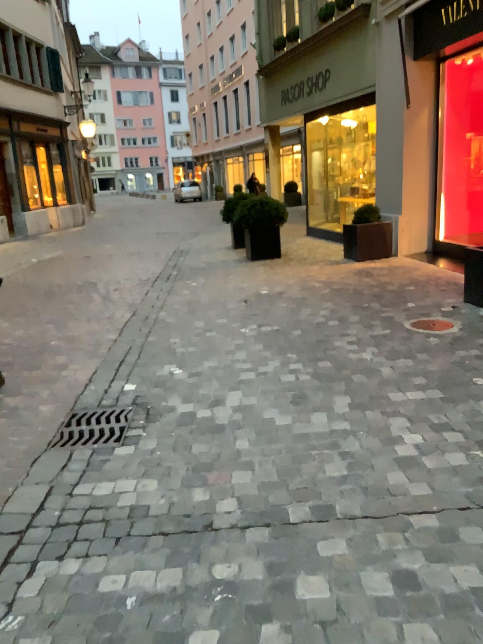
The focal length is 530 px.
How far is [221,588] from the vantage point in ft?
5.63

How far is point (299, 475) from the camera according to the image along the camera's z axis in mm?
2338

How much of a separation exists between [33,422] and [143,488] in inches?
41.8

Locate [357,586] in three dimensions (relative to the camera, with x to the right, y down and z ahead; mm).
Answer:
(369, 858, 1687)

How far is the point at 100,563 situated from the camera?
74.3 inches

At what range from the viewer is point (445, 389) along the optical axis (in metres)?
3.06

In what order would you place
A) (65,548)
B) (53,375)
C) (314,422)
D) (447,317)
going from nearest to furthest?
1. (65,548)
2. (314,422)
3. (53,375)
4. (447,317)

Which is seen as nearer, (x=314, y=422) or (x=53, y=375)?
(x=314, y=422)

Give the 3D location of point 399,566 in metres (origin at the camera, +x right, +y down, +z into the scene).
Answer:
(0.53, 0.83, 1.76)

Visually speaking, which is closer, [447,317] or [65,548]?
[65,548]

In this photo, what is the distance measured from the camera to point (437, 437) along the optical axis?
2.54 metres

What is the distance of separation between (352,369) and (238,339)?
1.12m

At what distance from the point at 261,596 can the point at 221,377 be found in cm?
194

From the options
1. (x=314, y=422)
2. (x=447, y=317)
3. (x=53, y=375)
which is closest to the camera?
(x=314, y=422)

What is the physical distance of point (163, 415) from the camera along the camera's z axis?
3.06 meters

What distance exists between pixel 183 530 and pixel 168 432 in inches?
33.6

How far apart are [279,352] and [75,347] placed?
5.51ft

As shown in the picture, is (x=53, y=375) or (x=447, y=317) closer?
(x=53, y=375)

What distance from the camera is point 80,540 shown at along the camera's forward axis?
6.61 ft

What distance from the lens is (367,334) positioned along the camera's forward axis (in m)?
4.21

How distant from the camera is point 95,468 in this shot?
2.54m

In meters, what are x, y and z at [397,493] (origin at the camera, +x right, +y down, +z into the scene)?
(0.63, 0.72, 2.15)

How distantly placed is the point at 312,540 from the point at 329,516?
0.16m
